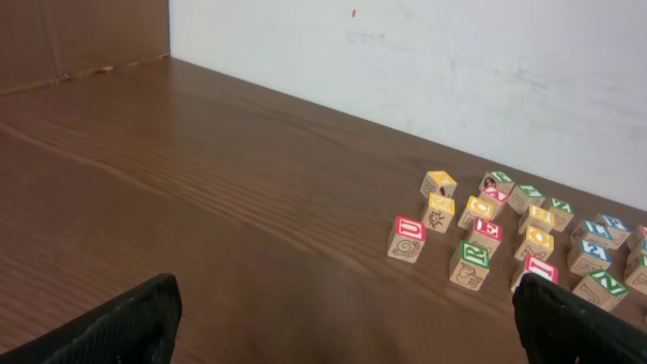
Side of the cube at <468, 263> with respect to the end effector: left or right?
Right.
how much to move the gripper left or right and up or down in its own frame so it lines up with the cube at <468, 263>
11.6 centimeters to the right, 14.7 centimeters down.
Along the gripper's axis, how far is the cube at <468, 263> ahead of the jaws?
18.1 centimeters.
